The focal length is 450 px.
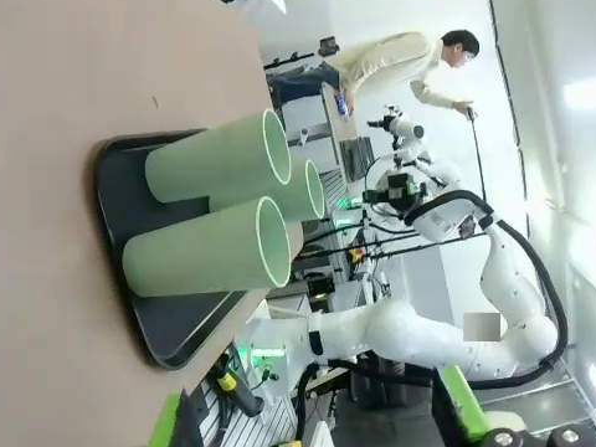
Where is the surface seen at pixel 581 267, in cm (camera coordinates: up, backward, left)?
(-37.5, -324.0, -236.5)

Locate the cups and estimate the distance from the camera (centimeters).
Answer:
(207,248), 39.7 centimeters

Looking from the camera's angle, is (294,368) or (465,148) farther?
(465,148)

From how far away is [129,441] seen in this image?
14.87 inches

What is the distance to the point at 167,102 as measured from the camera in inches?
23.24

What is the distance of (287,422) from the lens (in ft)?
3.697

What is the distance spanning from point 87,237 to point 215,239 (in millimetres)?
124

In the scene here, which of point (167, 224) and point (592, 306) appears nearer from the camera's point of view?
point (167, 224)

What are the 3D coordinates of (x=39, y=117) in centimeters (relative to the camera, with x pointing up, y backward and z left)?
(9.2, -34.4, 22.8)

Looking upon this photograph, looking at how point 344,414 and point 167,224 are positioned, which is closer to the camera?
point 167,224

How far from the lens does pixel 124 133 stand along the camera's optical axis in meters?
0.479

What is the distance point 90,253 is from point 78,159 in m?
0.091

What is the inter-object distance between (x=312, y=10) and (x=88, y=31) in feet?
9.492

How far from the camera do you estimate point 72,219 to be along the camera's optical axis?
0.375 metres

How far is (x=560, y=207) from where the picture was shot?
348.0 cm

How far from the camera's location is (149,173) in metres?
0.500

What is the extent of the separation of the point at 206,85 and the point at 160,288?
436 millimetres

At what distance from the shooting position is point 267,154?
0.447m
